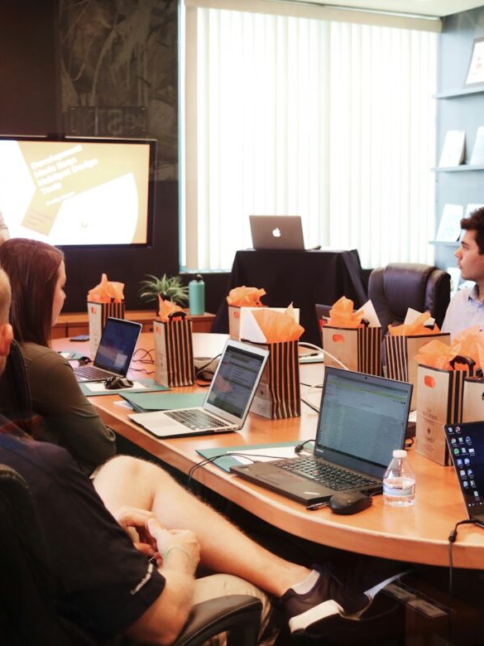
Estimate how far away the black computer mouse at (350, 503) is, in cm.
173.5
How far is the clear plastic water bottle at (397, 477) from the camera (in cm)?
181.1
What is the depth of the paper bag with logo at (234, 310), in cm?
354.3
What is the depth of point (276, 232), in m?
4.73
